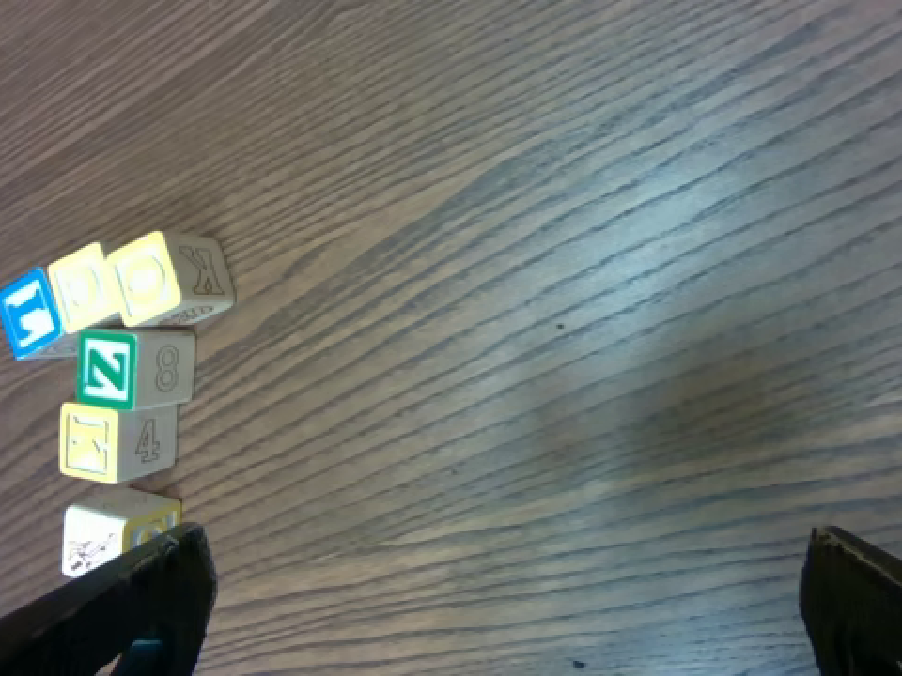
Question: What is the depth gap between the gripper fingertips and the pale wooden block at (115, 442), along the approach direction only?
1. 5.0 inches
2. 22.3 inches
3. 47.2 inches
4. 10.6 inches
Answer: 1

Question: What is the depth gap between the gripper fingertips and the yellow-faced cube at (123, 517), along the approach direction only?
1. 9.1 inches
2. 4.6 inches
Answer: 2

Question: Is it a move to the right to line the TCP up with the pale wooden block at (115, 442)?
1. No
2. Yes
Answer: 1

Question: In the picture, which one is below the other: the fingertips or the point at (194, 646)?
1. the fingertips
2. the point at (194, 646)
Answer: 2

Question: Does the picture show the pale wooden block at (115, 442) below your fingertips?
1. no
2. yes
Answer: 1

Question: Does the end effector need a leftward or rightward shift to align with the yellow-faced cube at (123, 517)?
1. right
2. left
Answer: 2

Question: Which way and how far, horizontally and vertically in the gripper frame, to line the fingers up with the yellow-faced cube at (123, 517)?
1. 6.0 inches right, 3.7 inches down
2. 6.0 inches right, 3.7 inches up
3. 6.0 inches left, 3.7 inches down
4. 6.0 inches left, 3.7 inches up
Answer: 3

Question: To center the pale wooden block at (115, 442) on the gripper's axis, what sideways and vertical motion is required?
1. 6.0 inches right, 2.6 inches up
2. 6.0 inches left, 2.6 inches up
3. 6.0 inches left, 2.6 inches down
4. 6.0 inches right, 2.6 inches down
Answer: 3

